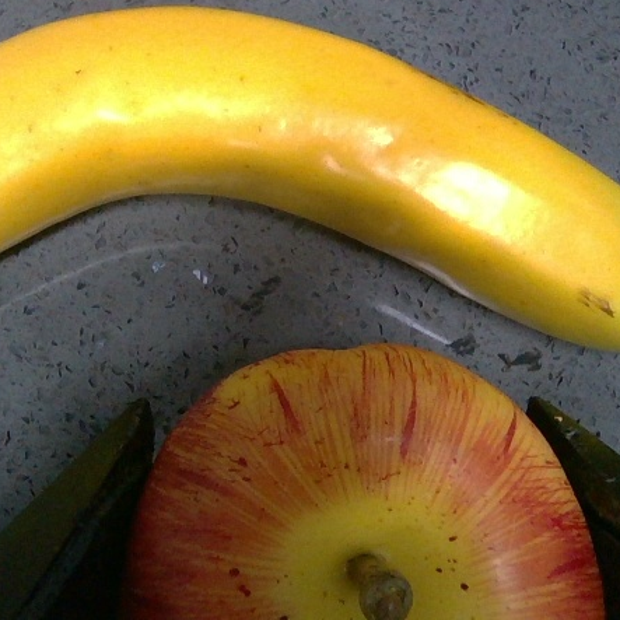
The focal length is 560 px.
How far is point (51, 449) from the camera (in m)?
0.126
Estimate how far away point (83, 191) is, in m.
0.119
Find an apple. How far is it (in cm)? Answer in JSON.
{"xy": [363, 496], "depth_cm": 6.9}
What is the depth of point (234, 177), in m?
0.118
